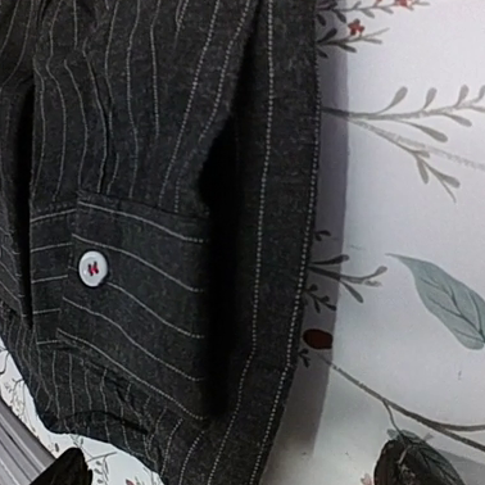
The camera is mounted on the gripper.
Which sideways direction should the gripper take to stay clear of the white button at (91,263)?
1) left
2) right
Answer: 2)
Considering the location of the white button at (91,263), what displacement along the camera's left/right, up/down and forward/back would the black cloth at (145,93) need to reach it?
1) 0.020m left, 0.050m up, 0.017m forward
2) 0.020m right, 0.050m up, 0.017m forward
3) 0.020m left, 0.050m down, 0.017m forward
4) 0.020m right, 0.050m down, 0.017m forward
Answer: 3)
